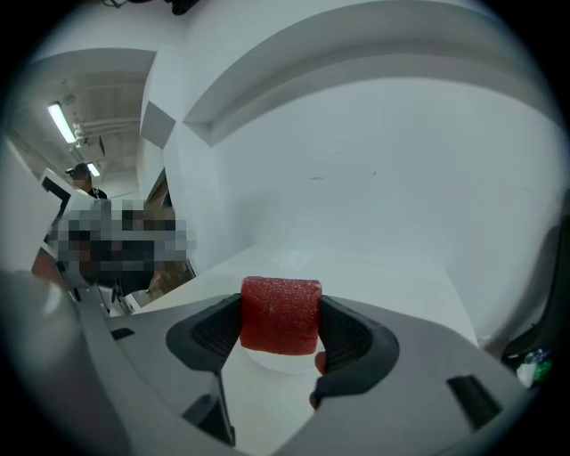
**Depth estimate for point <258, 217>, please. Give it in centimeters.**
59.6 cm.

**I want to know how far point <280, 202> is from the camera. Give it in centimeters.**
50.6 cm.

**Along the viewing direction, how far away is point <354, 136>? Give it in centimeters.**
30.0 cm.

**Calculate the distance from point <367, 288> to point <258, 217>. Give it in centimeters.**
48.8 cm.

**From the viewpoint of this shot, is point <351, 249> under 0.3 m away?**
No.

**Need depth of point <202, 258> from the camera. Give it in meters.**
0.675 m.

